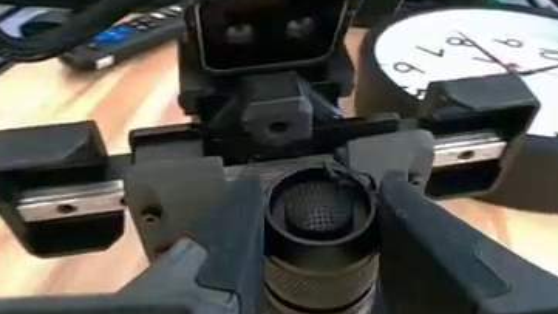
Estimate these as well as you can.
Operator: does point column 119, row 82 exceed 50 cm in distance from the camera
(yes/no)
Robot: No.
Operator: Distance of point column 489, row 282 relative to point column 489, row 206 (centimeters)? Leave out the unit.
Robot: 23.0
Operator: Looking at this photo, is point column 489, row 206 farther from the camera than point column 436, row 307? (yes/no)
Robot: Yes.
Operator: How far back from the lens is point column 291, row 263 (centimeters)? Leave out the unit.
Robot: 9.3
